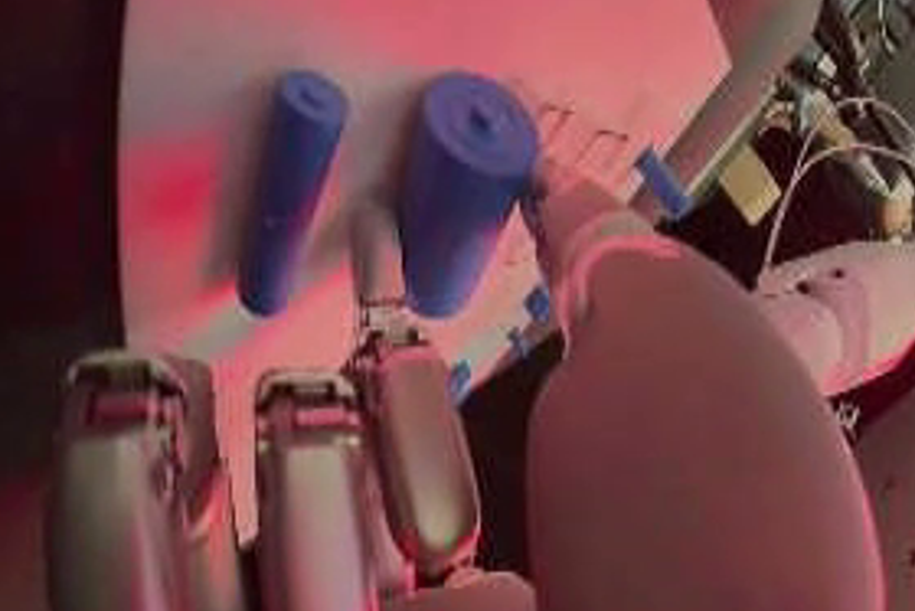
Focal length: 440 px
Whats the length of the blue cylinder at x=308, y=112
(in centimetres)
Estimated 4.7 cm.
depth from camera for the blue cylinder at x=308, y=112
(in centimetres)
Estimated at 7.2 cm.
